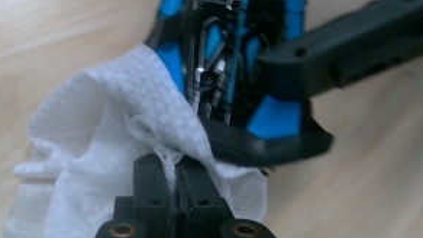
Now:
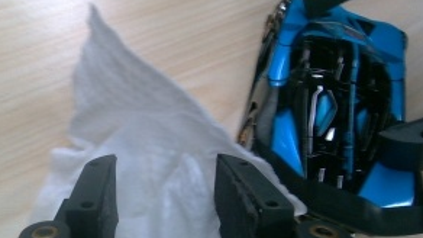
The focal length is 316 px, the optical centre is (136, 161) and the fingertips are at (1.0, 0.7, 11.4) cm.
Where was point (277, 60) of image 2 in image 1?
out of view
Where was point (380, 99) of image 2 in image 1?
[272, 28]
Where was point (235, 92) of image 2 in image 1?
[135, 35]
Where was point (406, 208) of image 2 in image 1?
[287, 137]
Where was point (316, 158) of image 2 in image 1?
[203, 93]
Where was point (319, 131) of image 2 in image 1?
[207, 64]
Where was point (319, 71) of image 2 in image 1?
[209, 0]
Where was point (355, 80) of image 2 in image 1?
[245, 7]
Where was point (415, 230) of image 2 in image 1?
[292, 158]
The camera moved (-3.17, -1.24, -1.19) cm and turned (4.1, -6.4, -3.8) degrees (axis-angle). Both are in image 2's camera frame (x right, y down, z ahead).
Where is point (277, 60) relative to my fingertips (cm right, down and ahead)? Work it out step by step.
Match in image 1: out of view, so can't triangulate
Estimated depth ≈ 14.5 cm
Right of the camera = (x - centre x) × depth / focal length = (277 - 136) × 14.5 / 316 = 6.5 cm
Down from the camera = (y - centre y) × depth / focal length = (60 - 161) × 14.5 / 316 = -4.6 cm
Offset = (right, down, depth) - fingertips = (6.5, -4.6, 14.5) - (1.0, 0.7, 11.4) = (5.5, -5.3, 3.1) cm
Between the fingers? no
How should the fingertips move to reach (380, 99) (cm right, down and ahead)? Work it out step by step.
Match in image 1: (272, 28)
Lens distortion: small
Without the rotation = (272, 28) rotated by (-4.1, 6.4, 3.8) degrees = (320, 58)
Disparity in x = 320 - 380 = -60 px
Pixels from centre = 320 - 136 = 184 px
Depth = (focal length × move right - pixels from centre × move ahead) / disparity = (316 × (-3.17) - 184 × (-1.19)) / (-60) = (-1001.72 - (-218.96)) / (-60) = -782.76 / (-60) = 13.0 cm
Right of the camera ≈ 10.2 cm
Down from the camera ≈ -2.6 cm
Offset = (right, down, depth) - fingertips = (10.2, -2.6, 13.0) - (1.0, 0.7, 11.4) = (9.2, -3.3, 1.6) cm
Between the fingers? no
